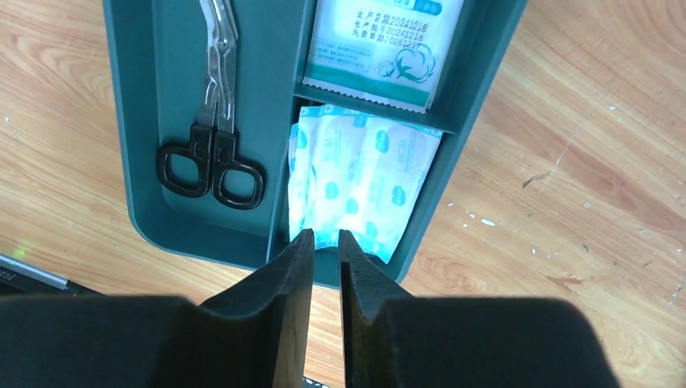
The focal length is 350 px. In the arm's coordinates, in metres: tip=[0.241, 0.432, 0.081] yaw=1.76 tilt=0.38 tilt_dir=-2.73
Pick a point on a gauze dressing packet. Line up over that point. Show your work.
Gauze dressing packet: pixel (379, 44)
Spot straight below the gripper: (336, 189)
Offset right in the image ~ 0.019 m
Offset up in the image ~ 0.074 m
Image right, in the arm's axes = (cos(yaw), sin(yaw)) = (cos(1.76), sin(1.76)) = (-0.188, 0.982)
Image up, in the arm's axes = (-sin(yaw), cos(yaw)) = (-0.982, -0.188)
Move = offset right * image right + offset up * image up = 0.019 * (-0.188, 0.982) + 0.074 * (-0.982, -0.188) = (-0.076, 0.005) m
Goal = tip + move = (0.241, 0.432) + (-0.076, 0.005) = (0.165, 0.437) m
Distance to move = sqrt((-0.076)**2 + 0.005**2) = 0.076 m
Lined up before moving (within 0.02 m)? 0.076 >= 0.02, so no
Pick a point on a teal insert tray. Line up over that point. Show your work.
Teal insert tray: pixel (205, 230)
Spot straight below the gripper: (336, 189)
Offset right in the image ~ -0.082 m
Offset up in the image ~ -0.036 m
Image right, in the arm's axes = (cos(yaw), sin(yaw)) = (cos(1.76), sin(1.76)) = (-0.188, 0.982)
Image up, in the arm's axes = (-sin(yaw), cos(yaw)) = (-0.982, -0.188)
Move = offset right * image right + offset up * image up = -0.082 * (-0.188, 0.982) + (-0.036) * (-0.982, -0.188) = (0.051, -0.074) m
Goal = tip + move = (0.241, 0.432) + (0.051, -0.074) = (0.292, 0.358) m
Distance to move = sqrt(0.051**2 + (-0.074)**2) = 0.090 m
Lined up before moving (within 0.02 m)? 0.090 >= 0.02, so no
